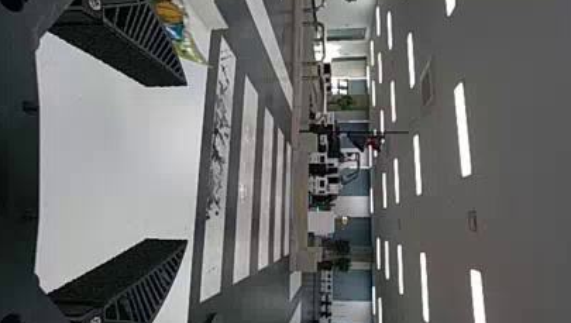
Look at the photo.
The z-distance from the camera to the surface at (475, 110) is 12.0 ft.
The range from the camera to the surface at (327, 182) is 31.3 ft.
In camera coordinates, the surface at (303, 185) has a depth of 24.9 ft.
